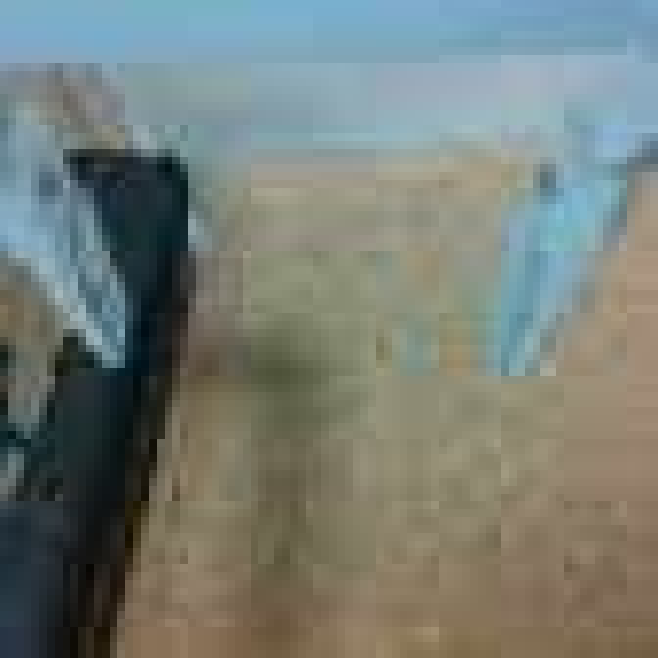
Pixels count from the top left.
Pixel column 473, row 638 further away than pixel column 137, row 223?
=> yep
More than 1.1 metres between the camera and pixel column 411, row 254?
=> nope
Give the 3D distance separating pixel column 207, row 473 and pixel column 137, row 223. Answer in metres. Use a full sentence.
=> The segment joining pixel column 207, row 473 and pixel column 137, row 223 has a length of 0.161 metres.
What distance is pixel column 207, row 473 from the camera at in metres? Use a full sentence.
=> In this image, the depth of pixel column 207, row 473 is roughly 0.406 metres.
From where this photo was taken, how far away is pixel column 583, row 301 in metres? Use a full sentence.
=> The camera sees pixel column 583, row 301 at a depth of 0.418 metres.
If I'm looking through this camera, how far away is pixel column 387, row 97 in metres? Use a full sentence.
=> Pixel column 387, row 97 has a depth from the camera of 0.487 metres.
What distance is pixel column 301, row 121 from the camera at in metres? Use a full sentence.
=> The estimated depth of pixel column 301, row 121 from the camera is 0.502 metres.
